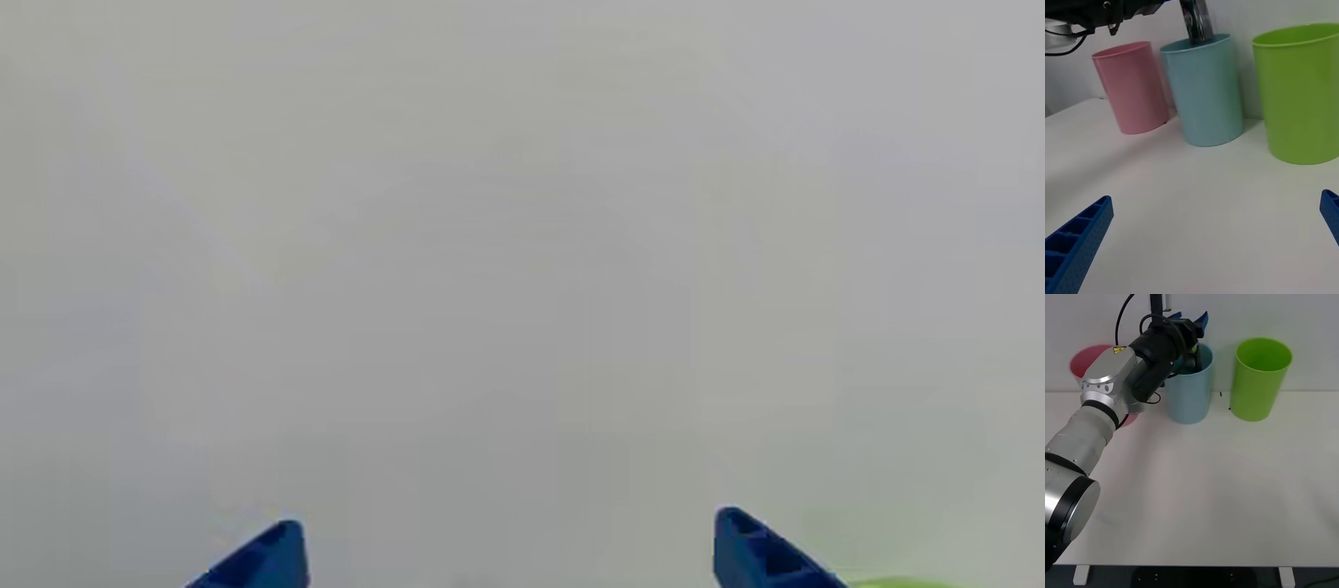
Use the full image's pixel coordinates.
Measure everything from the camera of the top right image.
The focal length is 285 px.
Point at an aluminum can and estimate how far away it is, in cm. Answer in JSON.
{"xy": [1195, 17], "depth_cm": 54.0}
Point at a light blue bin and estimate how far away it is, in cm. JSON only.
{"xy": [1206, 93], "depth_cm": 54.1}
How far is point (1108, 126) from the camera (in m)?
0.823
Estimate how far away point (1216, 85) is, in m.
0.539
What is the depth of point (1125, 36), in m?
0.818
